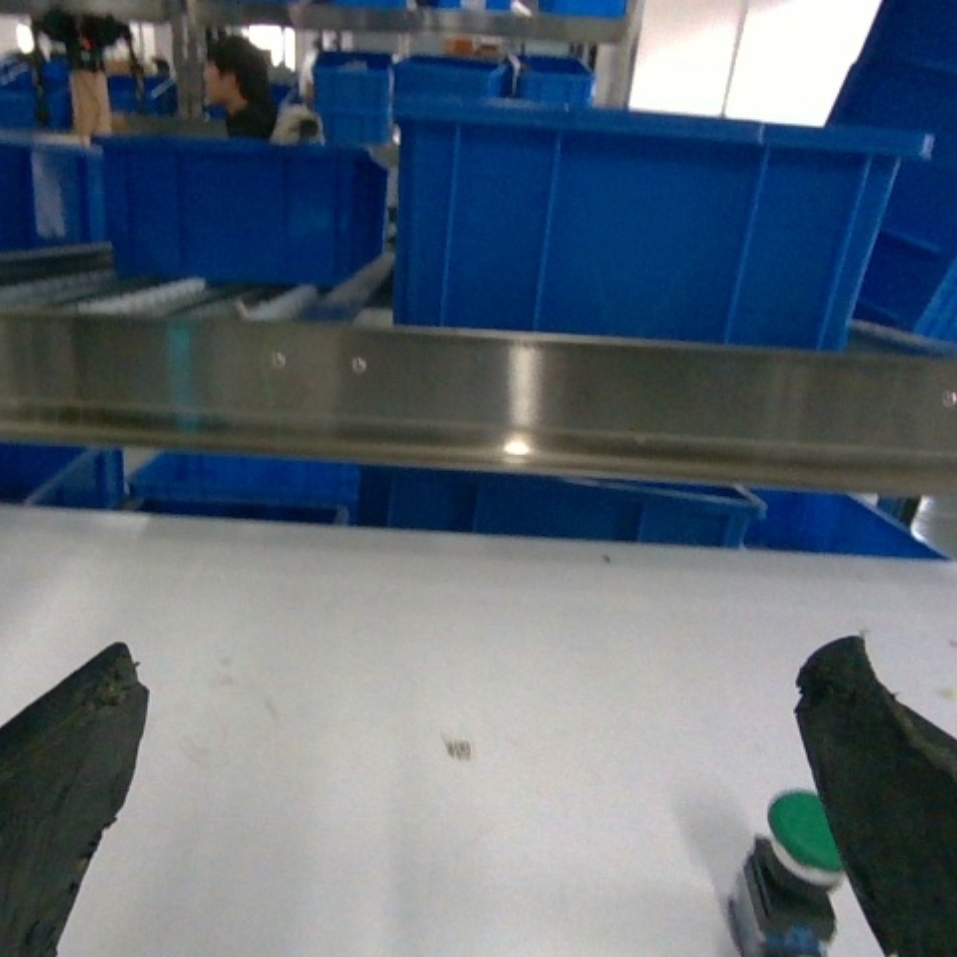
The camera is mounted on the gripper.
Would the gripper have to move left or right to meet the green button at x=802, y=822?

Right

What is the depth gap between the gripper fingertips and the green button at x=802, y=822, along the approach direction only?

0.130 m

